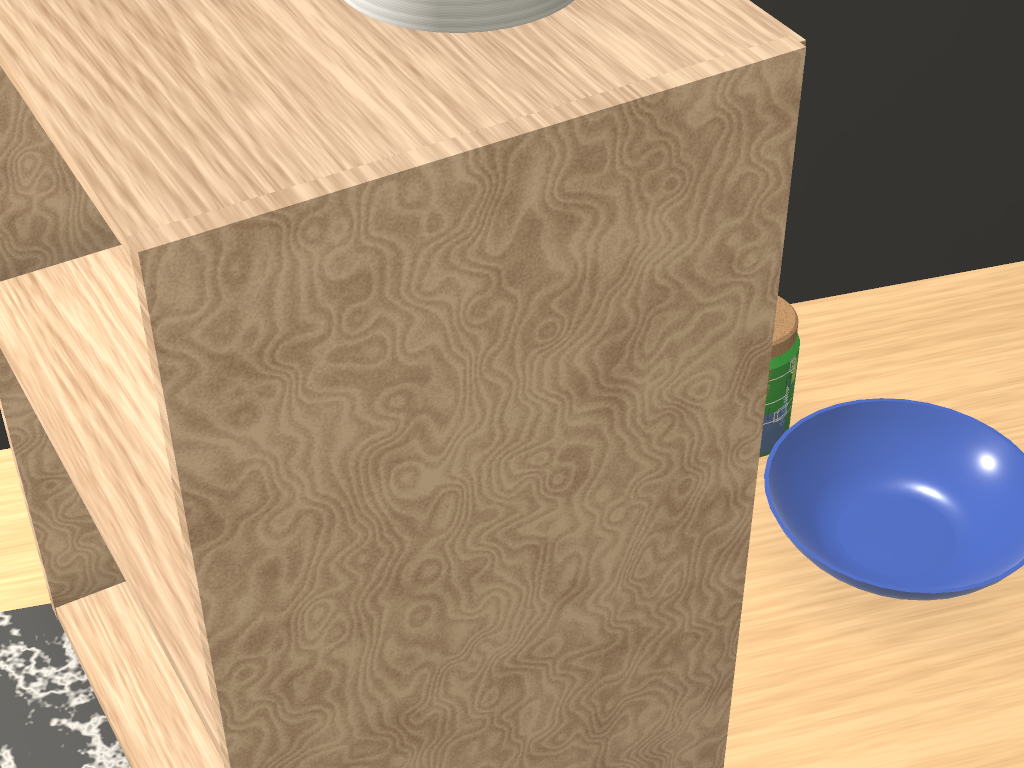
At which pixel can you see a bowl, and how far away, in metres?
(900,497), 1.171 metres

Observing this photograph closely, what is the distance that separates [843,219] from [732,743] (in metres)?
0.68

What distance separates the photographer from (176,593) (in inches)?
29.87

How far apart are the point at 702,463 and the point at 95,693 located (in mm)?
485

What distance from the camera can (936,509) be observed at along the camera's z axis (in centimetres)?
116.2

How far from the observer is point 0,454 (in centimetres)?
121.7

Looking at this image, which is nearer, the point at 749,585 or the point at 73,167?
the point at 73,167

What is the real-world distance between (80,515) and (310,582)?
0.45 m

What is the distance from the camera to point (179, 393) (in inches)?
22.22

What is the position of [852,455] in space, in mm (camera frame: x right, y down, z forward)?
(233, 49, 1184)

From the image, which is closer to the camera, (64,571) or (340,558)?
(340,558)

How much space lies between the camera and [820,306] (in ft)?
4.40

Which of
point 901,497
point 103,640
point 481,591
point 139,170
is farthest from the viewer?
point 901,497

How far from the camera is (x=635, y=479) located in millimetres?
712

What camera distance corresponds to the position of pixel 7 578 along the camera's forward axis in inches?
44.30

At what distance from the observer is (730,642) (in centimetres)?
82.0

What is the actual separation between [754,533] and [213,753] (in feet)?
1.26

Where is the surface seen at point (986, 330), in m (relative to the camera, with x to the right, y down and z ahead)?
(0.361, -0.041, 1.316)
